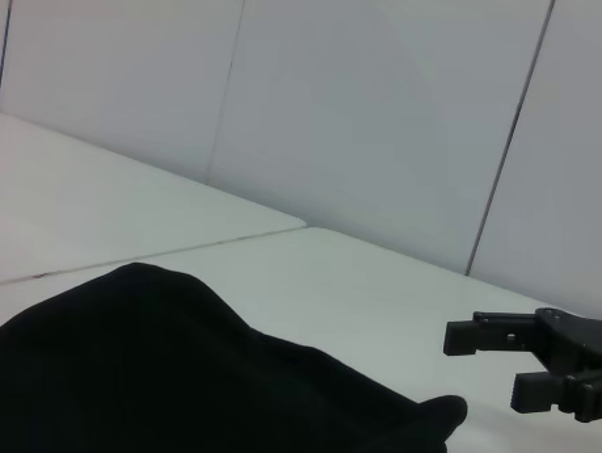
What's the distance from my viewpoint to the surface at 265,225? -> 89.0 cm
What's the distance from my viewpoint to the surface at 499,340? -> 47.0 cm
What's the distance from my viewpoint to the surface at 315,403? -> 44.9 cm
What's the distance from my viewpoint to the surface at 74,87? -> 109.1 cm
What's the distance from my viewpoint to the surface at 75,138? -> 110.0 cm
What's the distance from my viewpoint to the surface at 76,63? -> 108.5 cm
